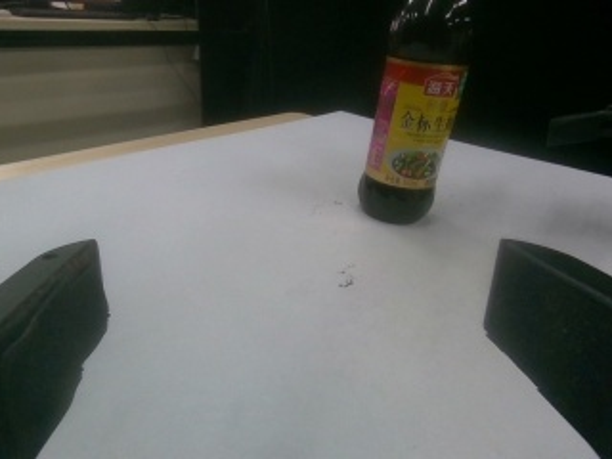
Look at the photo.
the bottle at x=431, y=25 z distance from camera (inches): 11.3
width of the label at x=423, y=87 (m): 0.059
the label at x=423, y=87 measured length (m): 0.094
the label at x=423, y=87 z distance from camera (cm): 30.5
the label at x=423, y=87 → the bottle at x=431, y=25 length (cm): 4.1
